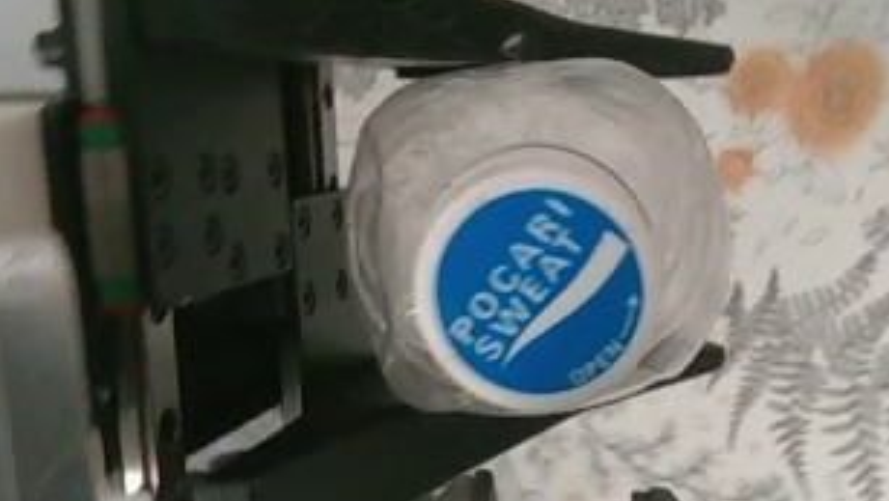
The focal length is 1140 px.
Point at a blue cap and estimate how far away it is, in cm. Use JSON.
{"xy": [542, 288], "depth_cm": 12.9}
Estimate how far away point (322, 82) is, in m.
0.240
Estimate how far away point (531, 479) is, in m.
0.561
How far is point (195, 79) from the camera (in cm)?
17.8
